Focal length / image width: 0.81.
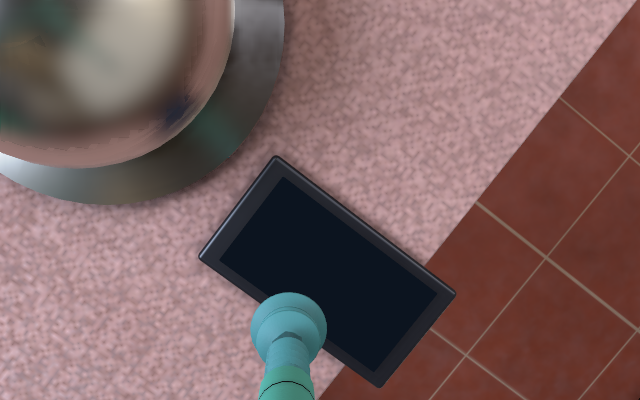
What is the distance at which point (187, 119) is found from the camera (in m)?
0.32

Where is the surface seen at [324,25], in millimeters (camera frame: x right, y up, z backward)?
(3, 128, -382)

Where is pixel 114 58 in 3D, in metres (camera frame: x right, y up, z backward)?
(-0.103, 0.071, -0.261)

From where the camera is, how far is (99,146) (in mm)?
296

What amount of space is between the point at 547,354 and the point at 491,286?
0.23 m

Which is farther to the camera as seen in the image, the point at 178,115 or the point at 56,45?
the point at 178,115

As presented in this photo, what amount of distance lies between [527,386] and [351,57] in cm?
115.0

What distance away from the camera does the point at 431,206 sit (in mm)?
403

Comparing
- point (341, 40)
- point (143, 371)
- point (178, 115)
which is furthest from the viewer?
point (143, 371)

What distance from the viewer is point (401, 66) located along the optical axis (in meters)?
0.39

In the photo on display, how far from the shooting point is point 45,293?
398mm

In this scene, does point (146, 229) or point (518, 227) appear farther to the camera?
point (518, 227)

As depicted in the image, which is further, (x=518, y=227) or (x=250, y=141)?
(x=518, y=227)

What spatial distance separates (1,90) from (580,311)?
1.30m

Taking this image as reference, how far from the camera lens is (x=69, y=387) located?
1.339 ft

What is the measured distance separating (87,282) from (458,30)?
1.113 ft

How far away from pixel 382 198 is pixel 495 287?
932 millimetres

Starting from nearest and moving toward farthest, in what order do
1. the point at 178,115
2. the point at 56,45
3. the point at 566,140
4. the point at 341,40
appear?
the point at 56,45 → the point at 178,115 → the point at 341,40 → the point at 566,140

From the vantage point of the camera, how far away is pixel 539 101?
1.300 ft

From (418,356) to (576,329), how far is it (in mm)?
388

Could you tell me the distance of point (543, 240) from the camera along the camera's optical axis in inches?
48.09

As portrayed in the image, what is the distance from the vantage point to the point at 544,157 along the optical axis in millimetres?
1196

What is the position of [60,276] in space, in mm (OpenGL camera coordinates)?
(-198, -58, -397)
